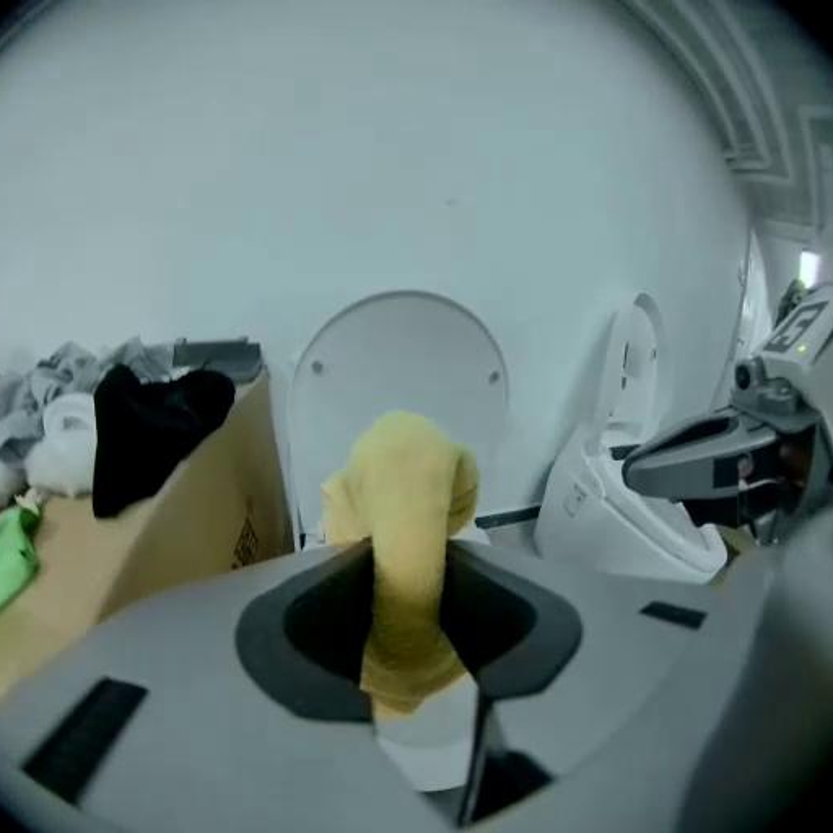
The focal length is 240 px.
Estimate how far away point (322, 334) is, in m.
0.304
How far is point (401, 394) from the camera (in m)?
0.358
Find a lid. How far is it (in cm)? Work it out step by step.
Pixel: (392, 352)
Edge pixels: (291, 429), (502, 358)
Size in the image = sqrt((502 - 291)^2 + (429 - 358)^2) = 223 px
Physical size ≈ 34.0 cm
Distance = focal length * physical size / size in the image = 240 * 34.0 / 223 = 36.6 cm
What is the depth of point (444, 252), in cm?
48.2
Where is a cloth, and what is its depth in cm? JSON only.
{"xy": [407, 484], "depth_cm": 10.1}
